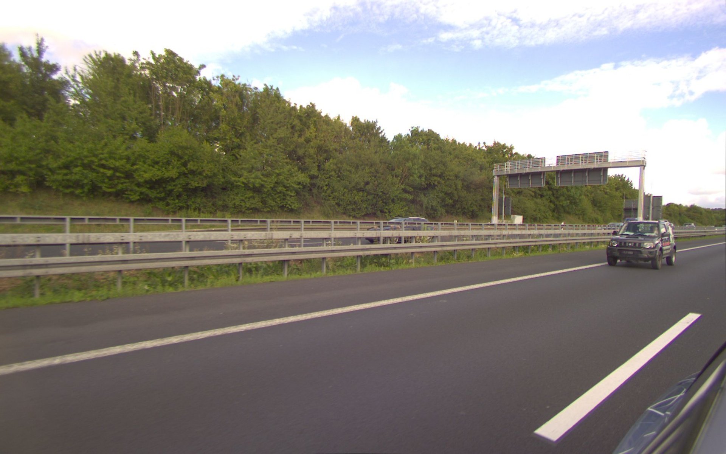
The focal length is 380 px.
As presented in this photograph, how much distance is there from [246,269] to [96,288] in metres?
3.51

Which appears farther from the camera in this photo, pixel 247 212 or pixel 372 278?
pixel 247 212

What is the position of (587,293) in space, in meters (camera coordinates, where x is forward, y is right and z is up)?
(8.08, 4.95, -1.46)

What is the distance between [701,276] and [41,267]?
16.3 m

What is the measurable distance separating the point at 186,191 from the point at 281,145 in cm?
856

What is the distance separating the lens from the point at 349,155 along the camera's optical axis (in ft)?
127

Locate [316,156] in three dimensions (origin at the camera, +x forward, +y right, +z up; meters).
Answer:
(37.19, -4.14, 6.30)

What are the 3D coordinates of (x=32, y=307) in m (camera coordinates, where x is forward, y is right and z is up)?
(6.22, -5.40, -1.35)

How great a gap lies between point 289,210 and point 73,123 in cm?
1668

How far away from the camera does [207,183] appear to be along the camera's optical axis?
29898 mm

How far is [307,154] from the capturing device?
37.3 meters

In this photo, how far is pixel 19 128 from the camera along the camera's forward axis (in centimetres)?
2210

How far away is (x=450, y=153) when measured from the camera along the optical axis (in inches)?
1985

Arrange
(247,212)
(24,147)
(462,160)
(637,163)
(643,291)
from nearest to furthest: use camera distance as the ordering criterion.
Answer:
1. (643,291)
2. (24,147)
3. (247,212)
4. (637,163)
5. (462,160)

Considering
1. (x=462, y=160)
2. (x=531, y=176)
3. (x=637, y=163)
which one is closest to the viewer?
(x=637, y=163)

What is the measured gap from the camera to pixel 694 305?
697 cm

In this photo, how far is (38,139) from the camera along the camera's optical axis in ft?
78.6

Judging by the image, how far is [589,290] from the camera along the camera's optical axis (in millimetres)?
8396

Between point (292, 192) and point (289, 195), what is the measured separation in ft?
2.45

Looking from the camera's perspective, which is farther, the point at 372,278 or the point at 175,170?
the point at 175,170

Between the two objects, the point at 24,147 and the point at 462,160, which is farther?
the point at 462,160

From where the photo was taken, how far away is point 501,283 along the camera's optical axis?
936 centimetres

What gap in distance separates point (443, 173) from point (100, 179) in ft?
123
